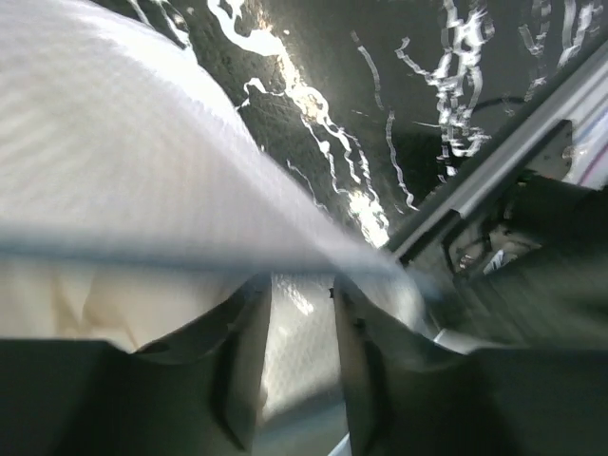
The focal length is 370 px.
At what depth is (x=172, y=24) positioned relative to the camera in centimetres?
16.6

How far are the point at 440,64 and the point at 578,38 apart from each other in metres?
0.191

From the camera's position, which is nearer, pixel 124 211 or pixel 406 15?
pixel 124 211

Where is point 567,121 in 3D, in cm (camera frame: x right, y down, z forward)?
(26.8, -11.3, 37.4)

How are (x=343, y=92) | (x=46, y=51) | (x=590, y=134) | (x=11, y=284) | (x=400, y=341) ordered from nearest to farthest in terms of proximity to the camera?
(x=400, y=341), (x=46, y=51), (x=11, y=284), (x=343, y=92), (x=590, y=134)

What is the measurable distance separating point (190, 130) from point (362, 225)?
5.66 inches

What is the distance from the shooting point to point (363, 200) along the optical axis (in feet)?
0.886

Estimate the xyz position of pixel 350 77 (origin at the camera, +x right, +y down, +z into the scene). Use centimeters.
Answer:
(2.7, -9.5, 22.6)

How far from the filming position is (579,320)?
0.298 ft

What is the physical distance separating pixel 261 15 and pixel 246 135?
0.060 meters

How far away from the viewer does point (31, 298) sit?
18.3 cm

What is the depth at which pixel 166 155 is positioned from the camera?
18.7 centimetres

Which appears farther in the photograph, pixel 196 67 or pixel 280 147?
pixel 280 147

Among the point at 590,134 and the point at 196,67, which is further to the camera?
the point at 590,134

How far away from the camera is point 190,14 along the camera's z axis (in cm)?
16.8

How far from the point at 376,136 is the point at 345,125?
2.9cm

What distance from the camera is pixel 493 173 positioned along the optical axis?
1.146 ft

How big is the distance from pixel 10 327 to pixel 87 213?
6.7cm

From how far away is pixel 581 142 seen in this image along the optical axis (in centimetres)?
41.4

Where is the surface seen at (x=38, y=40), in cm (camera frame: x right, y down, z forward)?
(-11.0, -7.9, 15.1)

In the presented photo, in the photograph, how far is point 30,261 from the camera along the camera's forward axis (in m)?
0.181

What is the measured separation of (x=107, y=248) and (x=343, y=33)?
6.97 inches

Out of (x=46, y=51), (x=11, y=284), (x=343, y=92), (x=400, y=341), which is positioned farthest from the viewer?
(x=343, y=92)
